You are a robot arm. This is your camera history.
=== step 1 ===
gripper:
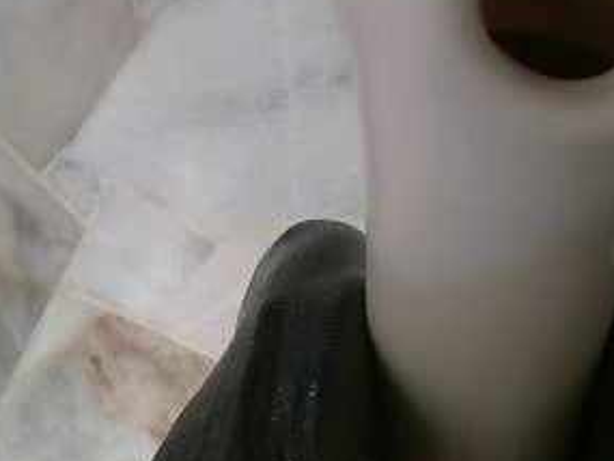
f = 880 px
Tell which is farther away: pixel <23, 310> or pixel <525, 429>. pixel <23, 310>
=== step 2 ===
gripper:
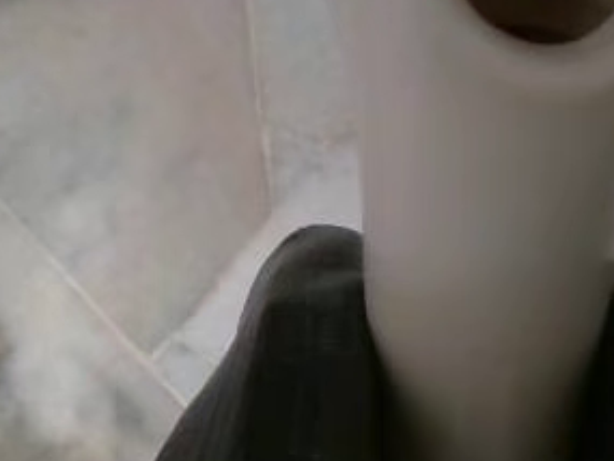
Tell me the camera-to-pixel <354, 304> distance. roughly 7.3 centimetres
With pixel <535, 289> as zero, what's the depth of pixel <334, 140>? roughly 63.6 centimetres
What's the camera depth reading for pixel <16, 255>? roughly 69.6 centimetres
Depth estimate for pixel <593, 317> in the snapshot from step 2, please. roughly 6.9 centimetres
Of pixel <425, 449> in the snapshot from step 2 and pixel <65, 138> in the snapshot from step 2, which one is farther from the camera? pixel <65, 138> in the snapshot from step 2
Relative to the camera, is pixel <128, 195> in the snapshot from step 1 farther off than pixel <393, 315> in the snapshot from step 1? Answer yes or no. yes
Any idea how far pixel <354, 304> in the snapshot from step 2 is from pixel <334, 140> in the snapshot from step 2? roughly 63.1 centimetres
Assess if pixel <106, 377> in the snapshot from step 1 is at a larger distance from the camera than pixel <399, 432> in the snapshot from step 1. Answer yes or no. yes
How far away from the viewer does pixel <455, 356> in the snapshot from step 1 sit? roughly 6.8 centimetres
